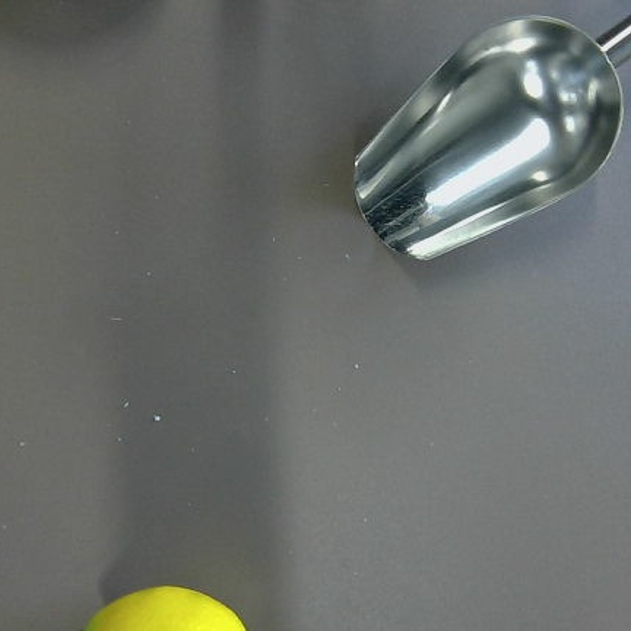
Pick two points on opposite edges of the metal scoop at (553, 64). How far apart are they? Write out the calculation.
Actual size ≈ 8.1 cm
Endpoints: (523, 18), (610, 149)
Apparent size = sqrt((610 - 523)^2 + (149 - 18)^2) = 157 px
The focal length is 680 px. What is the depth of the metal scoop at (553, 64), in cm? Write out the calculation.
Depth = focal length * actual size / apparent size = 680 * 8.1 / 157 = 35.1 cm
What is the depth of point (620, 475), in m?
0.38
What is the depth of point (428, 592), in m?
0.38
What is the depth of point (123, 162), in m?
0.39
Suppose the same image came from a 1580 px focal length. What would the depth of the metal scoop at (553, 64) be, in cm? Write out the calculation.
Depth = focal length * actual size / apparent size = 1580 * 8.1 / 157 = 81.5 cm
